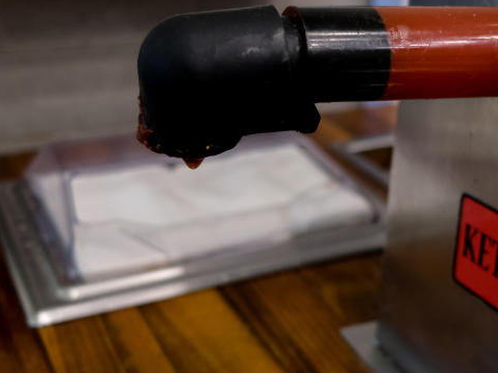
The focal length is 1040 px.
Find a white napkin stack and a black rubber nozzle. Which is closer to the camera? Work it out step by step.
White napkin stack: at (203, 207), depth ~ 61.9 cm
Black rubber nozzle: at (220, 81), depth ~ 28.3 cm
Compare the depths: 28.3 < 61.9
Answer: black rubber nozzle
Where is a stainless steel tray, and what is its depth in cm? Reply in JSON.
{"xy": [156, 282], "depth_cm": 55.2}
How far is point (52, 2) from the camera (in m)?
0.70
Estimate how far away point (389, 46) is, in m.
0.30
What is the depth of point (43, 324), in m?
0.51
